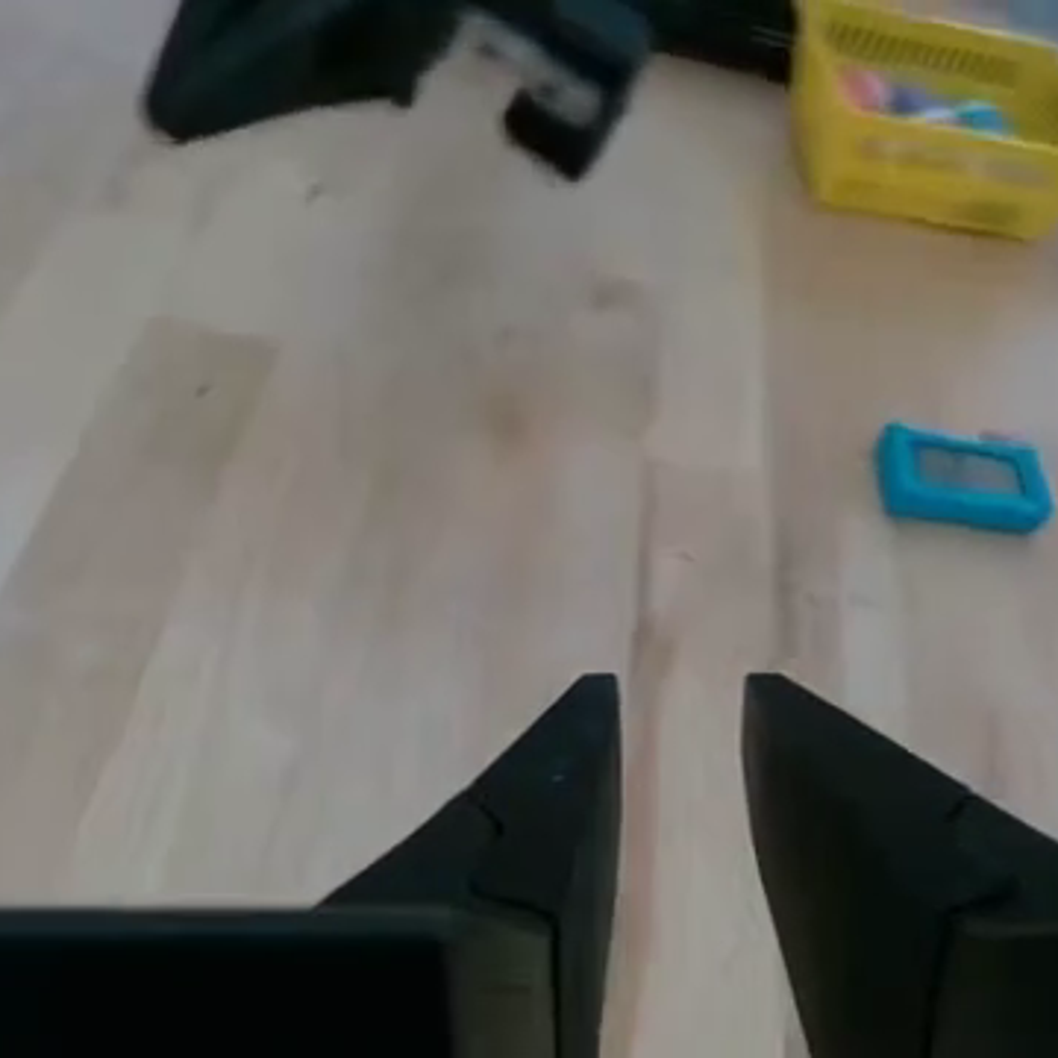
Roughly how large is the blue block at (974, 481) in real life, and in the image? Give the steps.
True size ≈ 6.6 cm
Endpoints: (876, 467), (1051, 493)
Size in pixels = √((1051 - 876)² + (493 - 467)²) = 177 px
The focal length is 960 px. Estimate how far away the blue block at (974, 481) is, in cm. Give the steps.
Distance = focal length × true size / size in pixels = 960 × 6.6 / 177 = 35.8 cm
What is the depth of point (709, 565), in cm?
32.8
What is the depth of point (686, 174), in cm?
46.1
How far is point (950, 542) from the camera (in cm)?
35.7
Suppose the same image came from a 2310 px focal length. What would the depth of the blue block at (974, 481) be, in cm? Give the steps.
Distance = focal length × true size / size in pixels = 2310 × 6.6 / 177 = 86.1 cm
